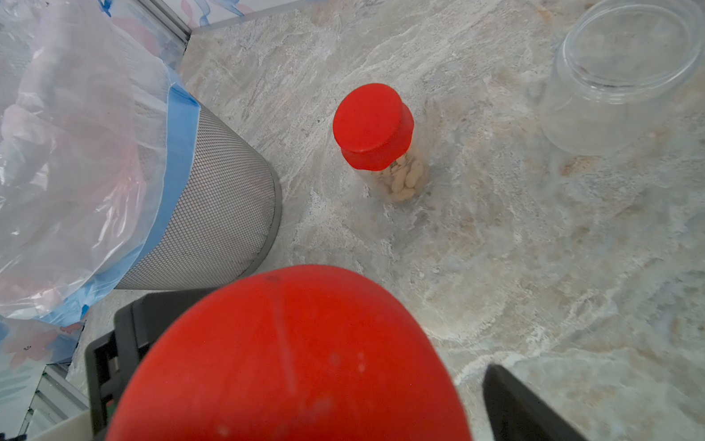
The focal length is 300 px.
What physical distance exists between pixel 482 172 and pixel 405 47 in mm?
212

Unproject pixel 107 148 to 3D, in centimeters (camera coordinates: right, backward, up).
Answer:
(-17.4, -20.6, 4.8)

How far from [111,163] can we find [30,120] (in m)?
0.05

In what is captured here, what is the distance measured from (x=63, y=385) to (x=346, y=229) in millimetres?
601

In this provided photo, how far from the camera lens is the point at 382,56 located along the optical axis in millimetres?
438

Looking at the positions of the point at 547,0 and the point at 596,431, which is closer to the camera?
the point at 596,431

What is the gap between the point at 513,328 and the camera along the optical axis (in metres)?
0.29

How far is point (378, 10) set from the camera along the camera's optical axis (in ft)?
1.53

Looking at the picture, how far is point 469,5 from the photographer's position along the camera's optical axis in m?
0.40

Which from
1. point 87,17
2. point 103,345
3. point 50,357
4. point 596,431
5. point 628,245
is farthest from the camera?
point 50,357

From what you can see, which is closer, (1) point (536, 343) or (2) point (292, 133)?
(1) point (536, 343)

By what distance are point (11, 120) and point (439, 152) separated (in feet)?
1.19

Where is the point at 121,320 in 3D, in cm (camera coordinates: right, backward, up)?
(-9.8, -12.5, -3.9)

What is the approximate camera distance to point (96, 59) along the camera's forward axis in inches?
7.89

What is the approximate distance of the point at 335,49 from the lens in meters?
0.48

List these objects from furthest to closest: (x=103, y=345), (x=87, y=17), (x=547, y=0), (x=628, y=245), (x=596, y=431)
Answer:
(x=547, y=0)
(x=628, y=245)
(x=596, y=431)
(x=87, y=17)
(x=103, y=345)

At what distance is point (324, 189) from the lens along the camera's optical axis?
0.42 m

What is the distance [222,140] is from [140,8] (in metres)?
0.56

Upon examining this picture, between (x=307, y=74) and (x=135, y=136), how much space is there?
0.33 m

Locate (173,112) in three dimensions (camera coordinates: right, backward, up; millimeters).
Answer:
(-160, -259, 90)

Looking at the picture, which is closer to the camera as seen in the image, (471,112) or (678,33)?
(678,33)

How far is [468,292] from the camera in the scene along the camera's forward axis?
314 millimetres

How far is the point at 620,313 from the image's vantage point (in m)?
0.26
